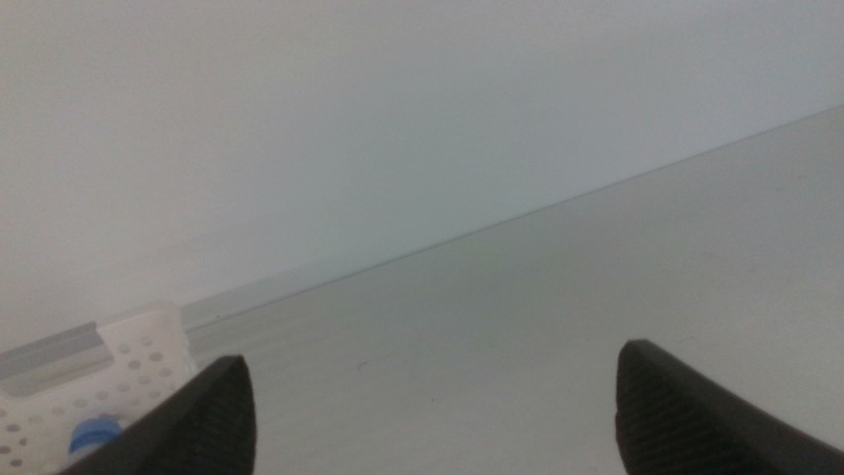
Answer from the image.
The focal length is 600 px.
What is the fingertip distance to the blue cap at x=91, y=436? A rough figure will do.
16 inches
